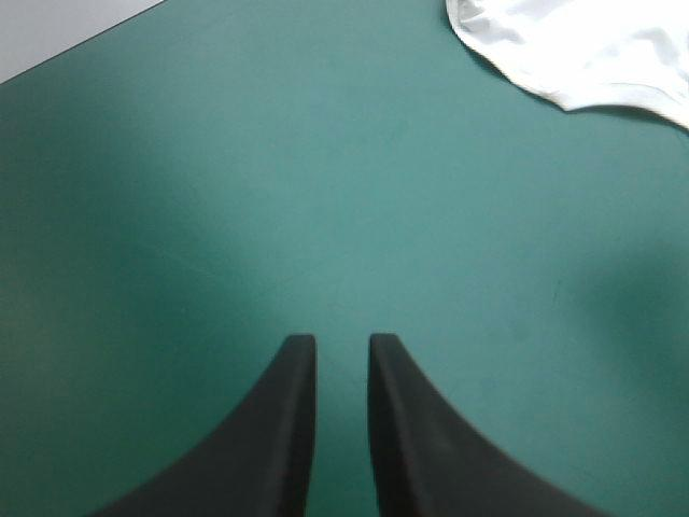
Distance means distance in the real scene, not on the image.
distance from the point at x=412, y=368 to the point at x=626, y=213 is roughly 40.5 centimetres
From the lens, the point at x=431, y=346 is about 40.8 centimetres away.
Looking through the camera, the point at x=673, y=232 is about 42.9 centimetres away.
